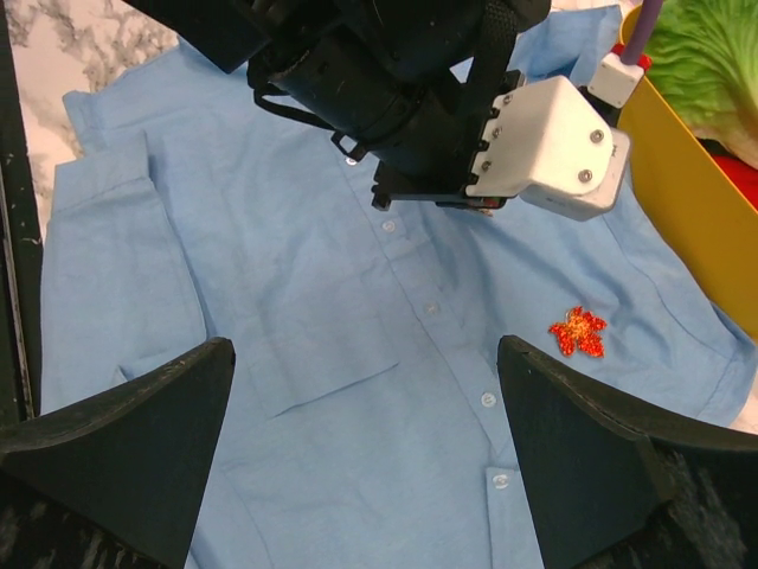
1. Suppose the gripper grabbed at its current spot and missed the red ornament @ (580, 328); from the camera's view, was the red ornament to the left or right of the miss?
right
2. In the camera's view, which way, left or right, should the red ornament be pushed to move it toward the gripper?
left
